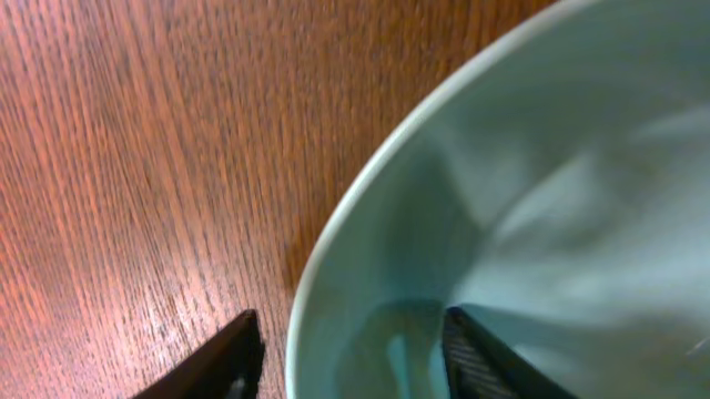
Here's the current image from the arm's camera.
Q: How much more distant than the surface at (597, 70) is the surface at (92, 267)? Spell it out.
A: twenty-eight millimetres
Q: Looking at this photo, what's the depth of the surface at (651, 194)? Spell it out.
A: eighty-seven millimetres
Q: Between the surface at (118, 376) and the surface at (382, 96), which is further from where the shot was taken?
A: the surface at (118, 376)
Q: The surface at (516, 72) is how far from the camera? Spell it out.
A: seventy-nine millimetres
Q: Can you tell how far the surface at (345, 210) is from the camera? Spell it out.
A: ninety-two millimetres
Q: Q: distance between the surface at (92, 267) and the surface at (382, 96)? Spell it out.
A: ninety-eight millimetres
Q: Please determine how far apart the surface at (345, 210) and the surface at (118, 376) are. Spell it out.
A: one hundred one millimetres
